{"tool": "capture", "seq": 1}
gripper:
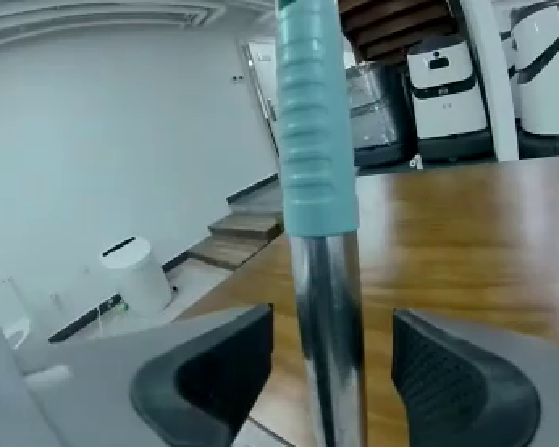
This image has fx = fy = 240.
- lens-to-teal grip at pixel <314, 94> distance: 7 cm
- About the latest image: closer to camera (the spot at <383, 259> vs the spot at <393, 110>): The spot at <383, 259>
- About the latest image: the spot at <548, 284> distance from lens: 14 cm
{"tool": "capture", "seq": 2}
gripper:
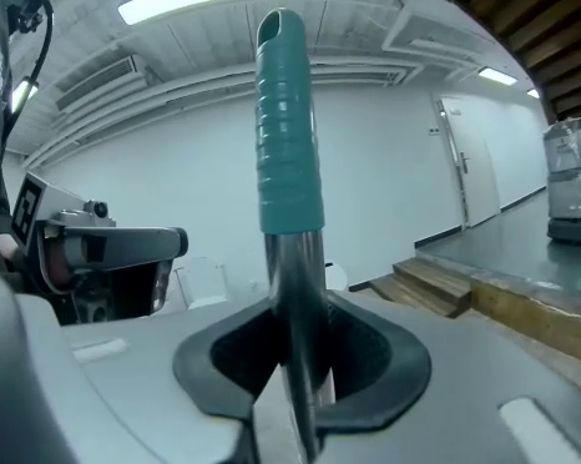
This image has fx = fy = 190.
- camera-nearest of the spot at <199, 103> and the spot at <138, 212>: The spot at <199, 103>
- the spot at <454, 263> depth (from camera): 145 cm
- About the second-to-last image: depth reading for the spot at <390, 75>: 186 cm
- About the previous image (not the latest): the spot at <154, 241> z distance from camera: 237 cm
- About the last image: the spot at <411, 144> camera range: 192 cm
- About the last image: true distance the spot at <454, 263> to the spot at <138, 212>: 348 cm
